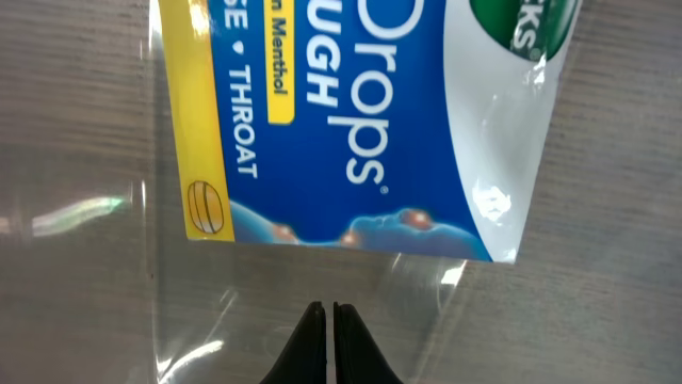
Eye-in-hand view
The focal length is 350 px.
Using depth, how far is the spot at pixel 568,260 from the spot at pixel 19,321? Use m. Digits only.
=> 0.214
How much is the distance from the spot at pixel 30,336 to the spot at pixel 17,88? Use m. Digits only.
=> 0.105
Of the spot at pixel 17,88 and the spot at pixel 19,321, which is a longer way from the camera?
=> spot at pixel 19,321
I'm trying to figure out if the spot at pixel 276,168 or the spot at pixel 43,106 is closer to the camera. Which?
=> spot at pixel 276,168
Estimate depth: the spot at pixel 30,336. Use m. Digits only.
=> 0.143
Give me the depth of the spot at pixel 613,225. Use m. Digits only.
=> 0.115
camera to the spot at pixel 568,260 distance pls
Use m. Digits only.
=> 0.121
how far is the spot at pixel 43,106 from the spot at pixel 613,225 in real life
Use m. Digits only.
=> 0.189
